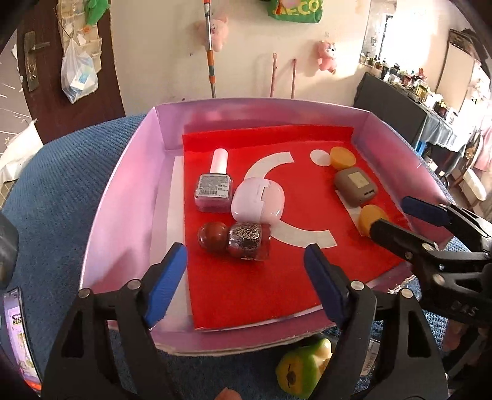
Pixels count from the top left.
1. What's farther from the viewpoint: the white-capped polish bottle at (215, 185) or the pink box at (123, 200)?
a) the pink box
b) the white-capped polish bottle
b
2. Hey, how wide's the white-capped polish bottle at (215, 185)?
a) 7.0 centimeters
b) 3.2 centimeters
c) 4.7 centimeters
b
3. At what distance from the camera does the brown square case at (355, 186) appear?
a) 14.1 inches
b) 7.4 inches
b
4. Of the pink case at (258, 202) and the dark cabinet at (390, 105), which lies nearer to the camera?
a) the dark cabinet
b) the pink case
b
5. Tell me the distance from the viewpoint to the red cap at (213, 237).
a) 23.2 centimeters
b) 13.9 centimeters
b
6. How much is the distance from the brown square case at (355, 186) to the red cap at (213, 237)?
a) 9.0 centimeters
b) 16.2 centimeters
b
